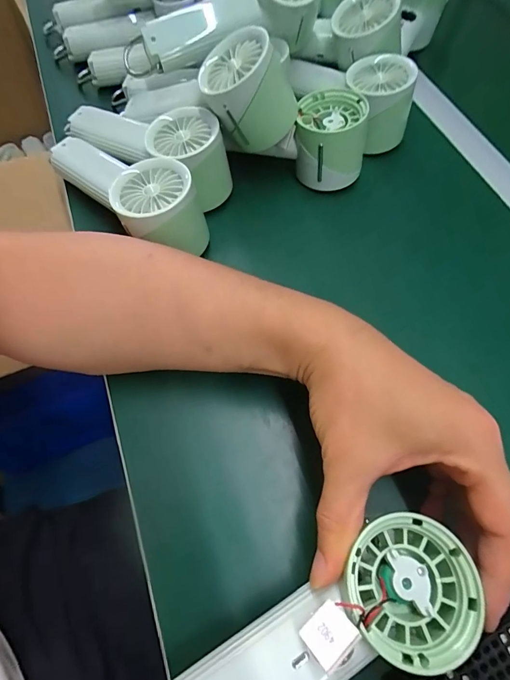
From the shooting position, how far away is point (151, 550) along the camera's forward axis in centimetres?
23.6

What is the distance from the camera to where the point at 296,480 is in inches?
9.69

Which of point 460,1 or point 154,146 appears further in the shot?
point 460,1

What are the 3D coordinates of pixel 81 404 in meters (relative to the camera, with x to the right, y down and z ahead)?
(-0.356, 0.132, 0.755)

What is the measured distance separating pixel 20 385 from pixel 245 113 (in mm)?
694

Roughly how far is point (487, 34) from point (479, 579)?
1.016m

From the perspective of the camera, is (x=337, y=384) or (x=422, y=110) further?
(x=422, y=110)

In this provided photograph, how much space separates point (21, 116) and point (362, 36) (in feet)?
2.548

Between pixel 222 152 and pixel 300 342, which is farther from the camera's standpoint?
pixel 222 152

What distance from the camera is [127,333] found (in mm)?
224

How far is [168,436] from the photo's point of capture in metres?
0.262

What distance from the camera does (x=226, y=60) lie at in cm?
28.6

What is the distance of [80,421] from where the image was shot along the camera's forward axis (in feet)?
2.570

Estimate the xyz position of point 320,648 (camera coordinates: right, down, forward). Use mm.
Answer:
(28, 131, 156)

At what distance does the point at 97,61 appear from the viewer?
0.411 metres

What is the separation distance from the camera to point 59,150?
345mm

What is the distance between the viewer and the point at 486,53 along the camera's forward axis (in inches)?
29.82

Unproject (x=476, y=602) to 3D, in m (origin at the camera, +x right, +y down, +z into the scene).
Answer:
(0.103, 0.122, 0.171)

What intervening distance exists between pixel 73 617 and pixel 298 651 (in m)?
0.280

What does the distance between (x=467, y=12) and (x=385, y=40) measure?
62.5cm

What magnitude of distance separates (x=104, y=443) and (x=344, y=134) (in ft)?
2.924

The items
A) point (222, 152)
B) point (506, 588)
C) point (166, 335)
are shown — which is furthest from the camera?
point (222, 152)

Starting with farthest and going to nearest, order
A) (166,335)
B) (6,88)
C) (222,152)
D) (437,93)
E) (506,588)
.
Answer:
(6,88) > (437,93) > (222,152) > (166,335) > (506,588)
